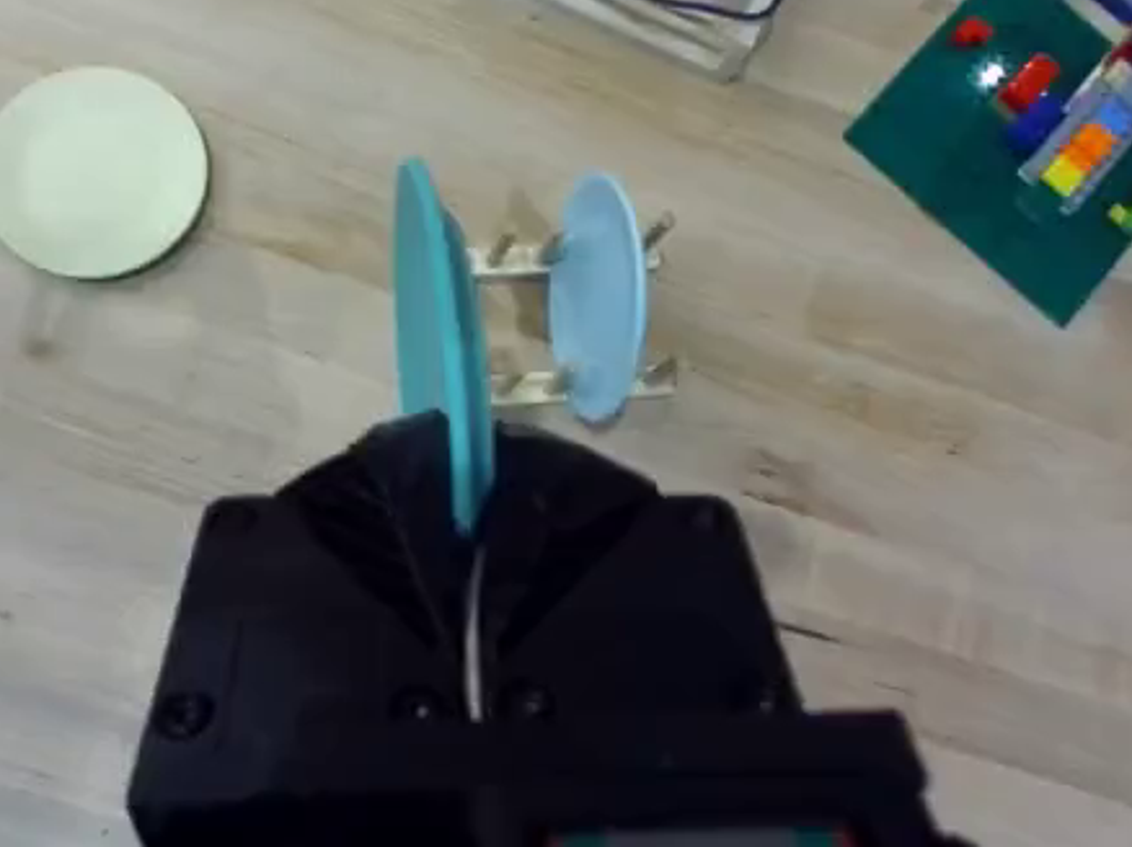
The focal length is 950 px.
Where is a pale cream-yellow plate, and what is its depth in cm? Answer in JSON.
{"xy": [91, 153], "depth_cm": 49.2}
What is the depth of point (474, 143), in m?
0.515
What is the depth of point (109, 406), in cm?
47.4
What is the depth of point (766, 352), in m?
0.508
